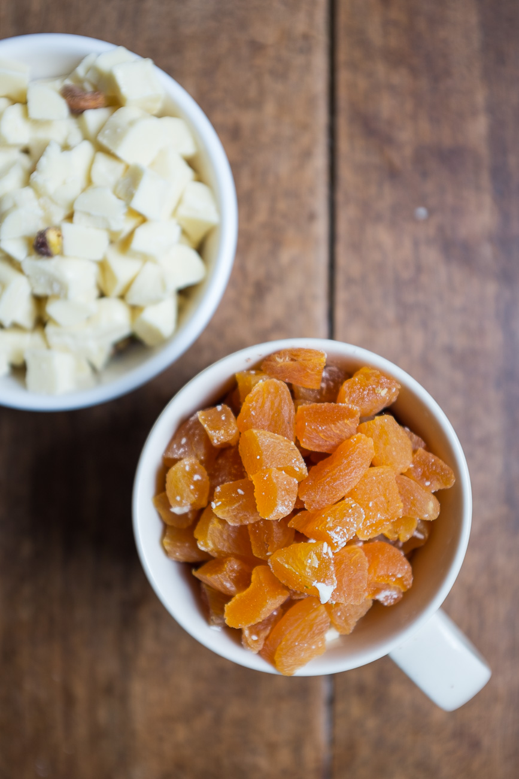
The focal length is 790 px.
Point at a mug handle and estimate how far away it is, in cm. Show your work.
Location: (443, 663)
Edge pixels: (415, 633), (474, 695)
Size in pixels = sqrt((474 - 415)**2 + (695 - 633)**2) = 86 px
Real size ~ 2.4 cm
Depth = focal length * real size / size in pixels = 790 * 2.4 / 86 = 22.0 cm
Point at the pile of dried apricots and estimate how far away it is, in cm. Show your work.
Location: (299, 502)
Edge pixels: (261, 654), (336, 367)
Size in pixels = sqrt((336 - 261)**2 + (654 - 367)**2) = 297 px
Real size ~ 7.5 cm
Depth = focal length * real size / size in pixels = 790 * 7.5 / 297 = 19.9 cm
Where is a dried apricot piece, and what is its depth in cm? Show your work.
Location: (297, 636)
Edge pixels: (275, 667), (320, 603)
Size in pixels = sqrt((320 - 275)**2 + (667 - 603)**2) = 78 px
Real size ~ 2.0 cm
Depth = focal length * real size / size in pixels = 790 * 2.0 / 78 = 20.3 cm
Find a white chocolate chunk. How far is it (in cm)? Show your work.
Location: (62, 278)
Edge pixels: (23, 270), (97, 284)
Size in pixels = sqrt((97 - 23)**2 + (284 - 270)**2) = 75 px
Real size ~ 2.2 cm
Depth = focal length * real size / size in pixels = 790 * 2.2 / 75 = 23.2 cm
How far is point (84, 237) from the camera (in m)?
0.226
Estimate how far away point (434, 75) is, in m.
0.284
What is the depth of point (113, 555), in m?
0.274
